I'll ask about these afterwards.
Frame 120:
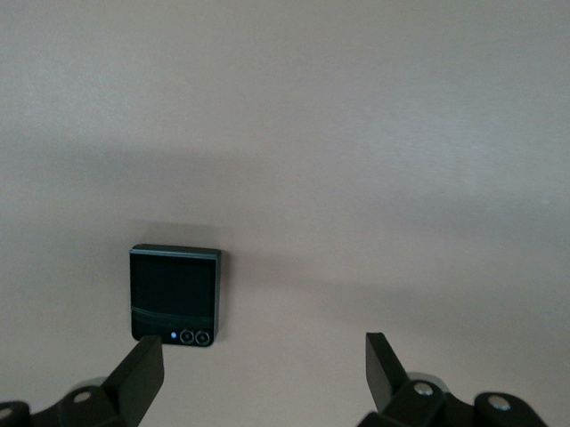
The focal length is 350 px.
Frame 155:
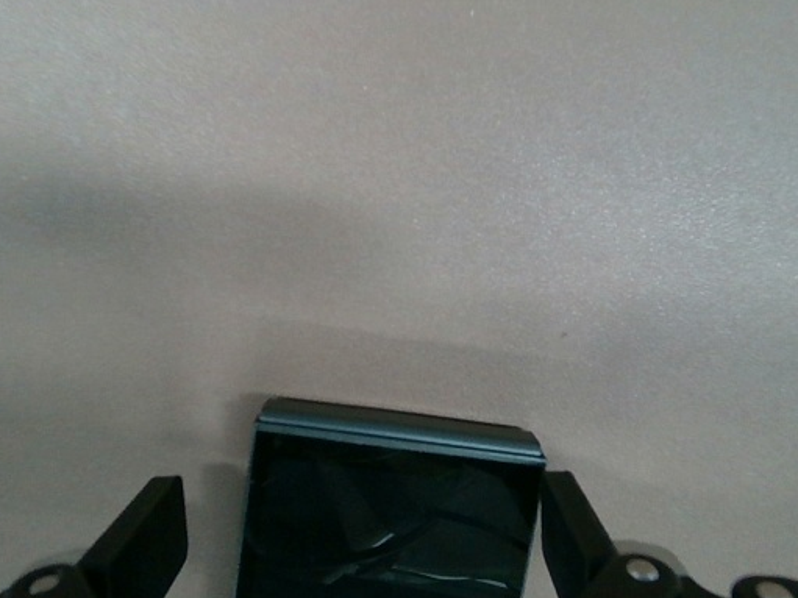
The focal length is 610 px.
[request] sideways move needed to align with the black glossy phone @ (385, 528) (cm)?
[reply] right 0.6 centimeters
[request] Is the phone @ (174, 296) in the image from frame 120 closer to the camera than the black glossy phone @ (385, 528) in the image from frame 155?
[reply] no
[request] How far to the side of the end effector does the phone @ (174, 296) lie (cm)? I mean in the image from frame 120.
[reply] left 7.9 centimeters
